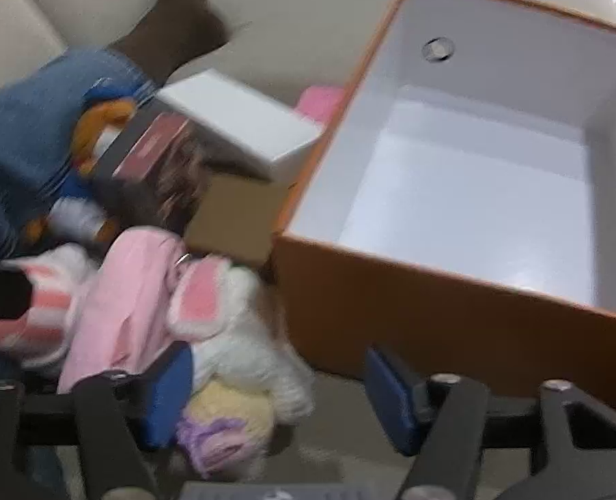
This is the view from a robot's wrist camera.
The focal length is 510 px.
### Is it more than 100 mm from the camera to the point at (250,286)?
yes

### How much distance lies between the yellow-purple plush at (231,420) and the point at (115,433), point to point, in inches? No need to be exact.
About 7 in.

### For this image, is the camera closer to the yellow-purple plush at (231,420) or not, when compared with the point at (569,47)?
yes

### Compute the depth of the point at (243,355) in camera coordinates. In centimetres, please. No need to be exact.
The point at (243,355) sits about 24 cm away.

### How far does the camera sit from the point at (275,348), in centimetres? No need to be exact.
About 25 cm.

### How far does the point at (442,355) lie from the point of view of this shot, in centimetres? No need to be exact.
The camera is 23 cm from the point at (442,355).

